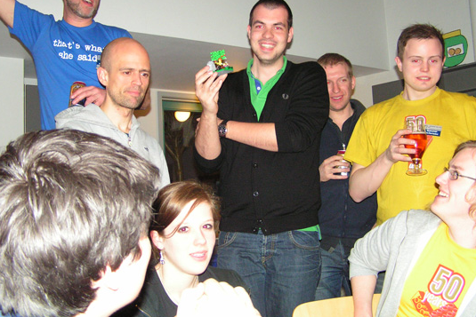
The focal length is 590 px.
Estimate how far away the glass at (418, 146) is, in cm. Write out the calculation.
Edge pixels: (416, 116), (417, 175)
Real size ≈ 18.7 cm
Size in the image = √((417 − 416)² + (175 − 116)²) = 59 px
Depth = focal length × real size ÷ size in the image = 590 × 18.7 ÷ 59 = 187.0 cm
